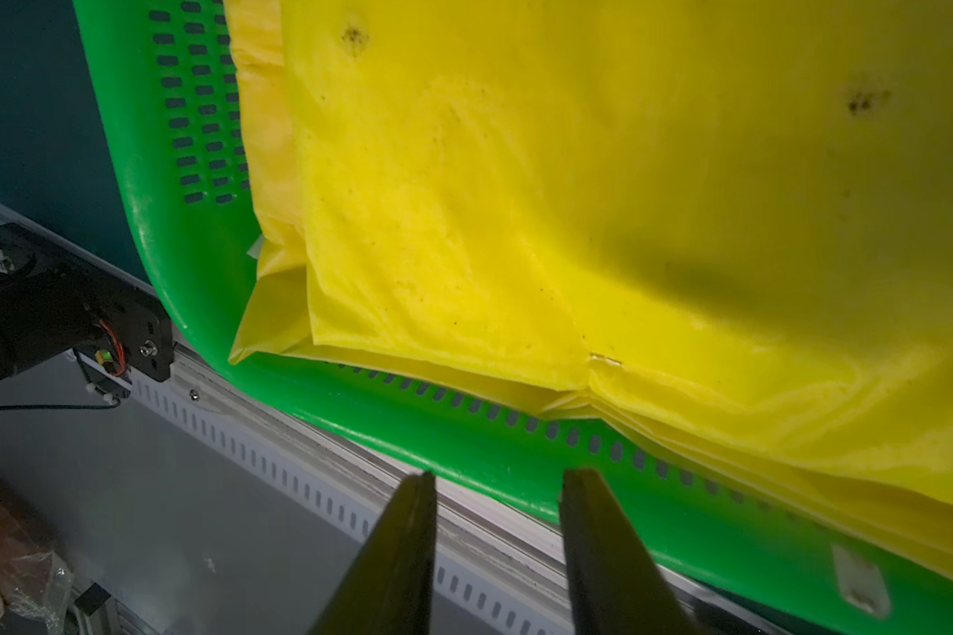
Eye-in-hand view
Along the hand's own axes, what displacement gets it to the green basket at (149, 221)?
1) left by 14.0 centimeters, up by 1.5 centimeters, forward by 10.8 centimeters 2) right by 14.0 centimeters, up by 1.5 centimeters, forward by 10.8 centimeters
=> 1
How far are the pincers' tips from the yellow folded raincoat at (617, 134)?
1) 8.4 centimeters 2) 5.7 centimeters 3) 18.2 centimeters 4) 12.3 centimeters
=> 1
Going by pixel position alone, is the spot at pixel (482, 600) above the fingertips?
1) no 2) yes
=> 1
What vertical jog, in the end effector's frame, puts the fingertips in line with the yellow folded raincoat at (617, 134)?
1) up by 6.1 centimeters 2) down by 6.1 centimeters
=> 1
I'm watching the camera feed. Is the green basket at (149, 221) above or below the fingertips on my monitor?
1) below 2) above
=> 2
